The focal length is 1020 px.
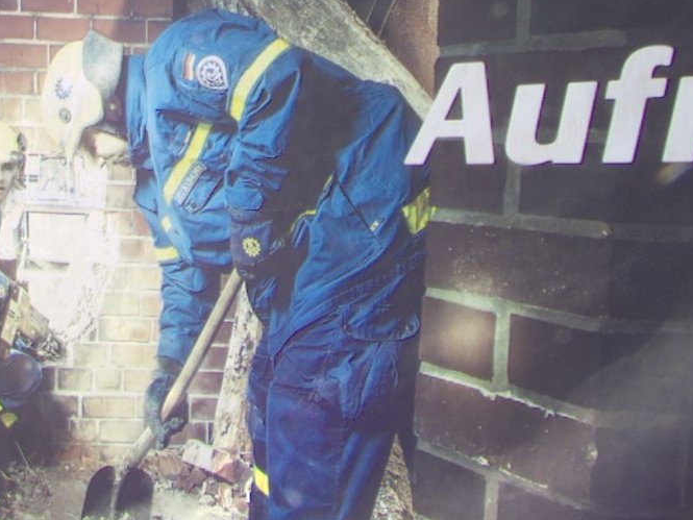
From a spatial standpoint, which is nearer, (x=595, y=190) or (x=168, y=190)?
(x=595, y=190)

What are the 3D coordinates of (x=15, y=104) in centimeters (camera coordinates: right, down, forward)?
(-69, -31, 204)

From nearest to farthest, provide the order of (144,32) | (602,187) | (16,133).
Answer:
1. (602,187)
2. (144,32)
3. (16,133)

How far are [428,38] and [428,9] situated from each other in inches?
1.7

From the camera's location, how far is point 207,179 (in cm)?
184

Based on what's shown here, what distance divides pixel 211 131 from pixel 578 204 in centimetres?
63

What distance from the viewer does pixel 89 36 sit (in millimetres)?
1957

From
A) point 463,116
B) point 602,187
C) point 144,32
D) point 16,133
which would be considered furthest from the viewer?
point 16,133

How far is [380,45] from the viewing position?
1646mm

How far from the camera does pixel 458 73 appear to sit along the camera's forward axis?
1731 mm

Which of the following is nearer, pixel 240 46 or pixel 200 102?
pixel 240 46

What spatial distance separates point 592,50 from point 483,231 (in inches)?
12.6

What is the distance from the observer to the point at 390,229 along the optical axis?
176cm

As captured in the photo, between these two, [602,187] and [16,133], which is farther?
[16,133]

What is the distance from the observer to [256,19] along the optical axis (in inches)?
70.1

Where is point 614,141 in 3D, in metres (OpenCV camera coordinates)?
(0.37, -0.17, 1.58)

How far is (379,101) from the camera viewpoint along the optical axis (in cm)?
164

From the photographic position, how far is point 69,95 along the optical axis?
1961 millimetres

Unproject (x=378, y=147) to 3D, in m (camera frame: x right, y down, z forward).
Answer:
(0.05, -0.18, 1.77)

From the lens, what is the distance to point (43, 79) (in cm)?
200

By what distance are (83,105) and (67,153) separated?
0.36 feet

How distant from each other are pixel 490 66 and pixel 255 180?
44 centimetres

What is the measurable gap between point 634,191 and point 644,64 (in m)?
0.18
